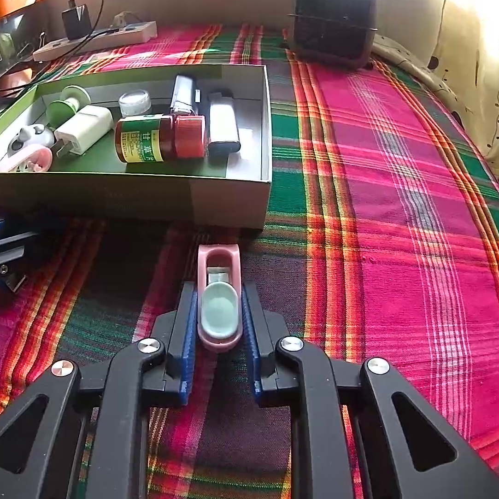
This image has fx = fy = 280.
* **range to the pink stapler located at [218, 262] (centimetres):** 12.2
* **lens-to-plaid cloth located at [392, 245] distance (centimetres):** 14.0
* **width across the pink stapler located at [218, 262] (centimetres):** 1.7
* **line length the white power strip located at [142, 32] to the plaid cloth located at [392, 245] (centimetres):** 46.9
